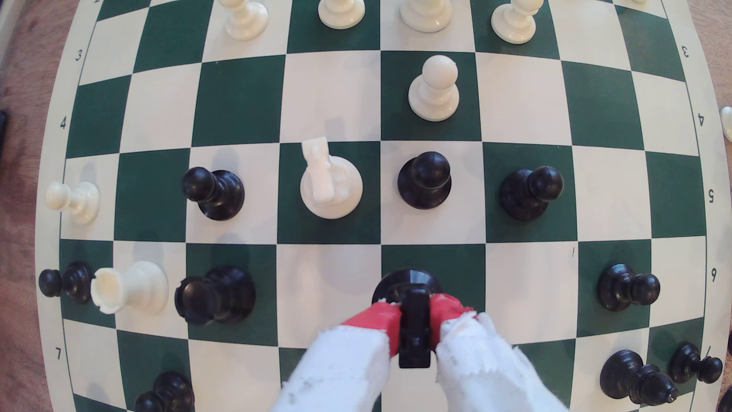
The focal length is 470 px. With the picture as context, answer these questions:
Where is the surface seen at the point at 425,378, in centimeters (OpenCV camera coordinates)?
(1.4, 5.8, 15.8)

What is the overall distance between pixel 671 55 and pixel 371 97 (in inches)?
5.79

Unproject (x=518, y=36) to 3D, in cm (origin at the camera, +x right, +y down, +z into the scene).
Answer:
(5.3, -7.1, 16.7)

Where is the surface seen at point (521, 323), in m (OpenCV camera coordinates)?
(0.049, 0.039, 0.160)

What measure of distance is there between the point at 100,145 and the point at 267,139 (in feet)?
0.27

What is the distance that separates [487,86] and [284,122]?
0.08 metres

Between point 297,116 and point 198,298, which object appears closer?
point 198,298

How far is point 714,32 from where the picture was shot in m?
0.17

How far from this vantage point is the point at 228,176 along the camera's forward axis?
6.31 inches

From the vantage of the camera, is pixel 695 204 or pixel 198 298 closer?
pixel 198 298

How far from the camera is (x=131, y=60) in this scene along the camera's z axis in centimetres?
17.2

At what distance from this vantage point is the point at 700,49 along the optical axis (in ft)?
0.57

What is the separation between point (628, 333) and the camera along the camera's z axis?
159 mm

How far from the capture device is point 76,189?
0.16 meters

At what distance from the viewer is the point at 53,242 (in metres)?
0.16

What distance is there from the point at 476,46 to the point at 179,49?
123mm

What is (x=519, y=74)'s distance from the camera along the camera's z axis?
17.0 cm

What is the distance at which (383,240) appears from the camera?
0.16 metres

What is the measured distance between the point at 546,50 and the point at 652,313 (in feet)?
0.38

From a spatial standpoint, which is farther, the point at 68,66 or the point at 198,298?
the point at 68,66

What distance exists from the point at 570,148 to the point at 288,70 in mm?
112
